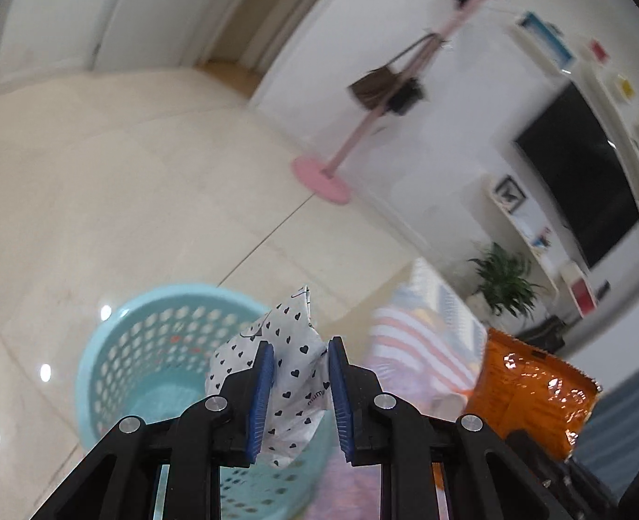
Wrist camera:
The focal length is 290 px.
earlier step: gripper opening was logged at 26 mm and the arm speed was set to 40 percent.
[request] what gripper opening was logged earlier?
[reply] 26 mm
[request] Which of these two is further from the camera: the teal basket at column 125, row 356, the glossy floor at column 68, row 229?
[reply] the glossy floor
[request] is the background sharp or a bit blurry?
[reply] a bit blurry
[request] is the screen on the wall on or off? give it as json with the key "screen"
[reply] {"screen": "off"}
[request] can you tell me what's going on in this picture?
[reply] a black gripper is holding a white cloth-like item with black hearts over a plastic basket in a bright tiled room, with a shiny orange packet, a plant and a wall-mounted screen off to the right.
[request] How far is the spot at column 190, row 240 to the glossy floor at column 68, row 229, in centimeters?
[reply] 36.4 centimetres
